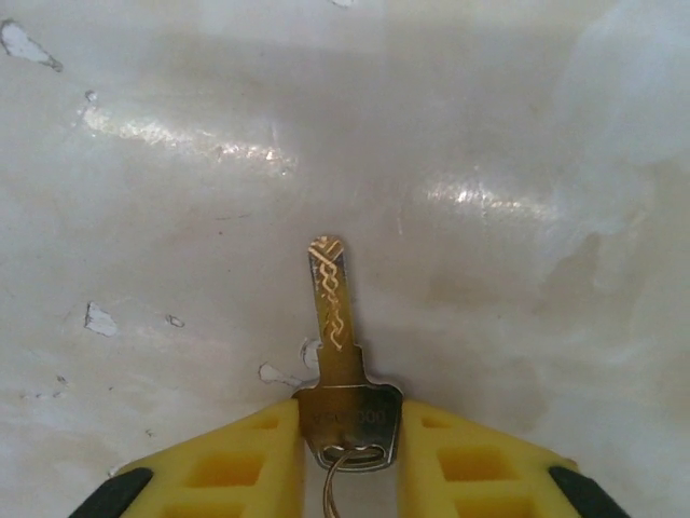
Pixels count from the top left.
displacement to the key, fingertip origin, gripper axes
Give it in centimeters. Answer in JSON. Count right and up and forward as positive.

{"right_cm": 0.0, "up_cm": 0.5, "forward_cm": -0.2}

